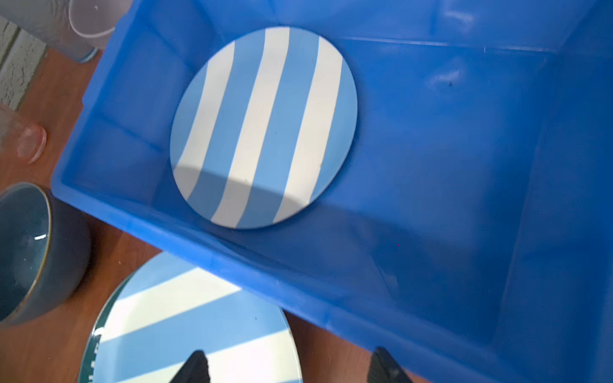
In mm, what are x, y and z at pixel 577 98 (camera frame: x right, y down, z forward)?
(159, -51, 182)

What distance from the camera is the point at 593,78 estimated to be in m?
0.170

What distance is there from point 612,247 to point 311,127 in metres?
0.204

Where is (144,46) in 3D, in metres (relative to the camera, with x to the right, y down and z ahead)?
(-0.159, -0.132, 0.274)

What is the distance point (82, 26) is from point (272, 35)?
0.259m

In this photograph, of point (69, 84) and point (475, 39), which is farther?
point (69, 84)

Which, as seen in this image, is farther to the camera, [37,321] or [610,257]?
[37,321]

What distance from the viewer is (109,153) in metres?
0.262

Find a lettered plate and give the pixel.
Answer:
[87,376]

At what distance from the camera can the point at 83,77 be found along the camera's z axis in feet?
1.398

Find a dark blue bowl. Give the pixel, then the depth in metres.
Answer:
(16,257), 0.318 metres

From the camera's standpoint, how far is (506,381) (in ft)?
0.399

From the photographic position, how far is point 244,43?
12.43 inches

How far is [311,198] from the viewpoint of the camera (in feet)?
0.823

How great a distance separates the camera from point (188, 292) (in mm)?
243

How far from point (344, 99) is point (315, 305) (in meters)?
0.184

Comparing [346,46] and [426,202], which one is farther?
[346,46]

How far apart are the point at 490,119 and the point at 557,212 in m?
0.097

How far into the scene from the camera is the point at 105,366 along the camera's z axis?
248 mm
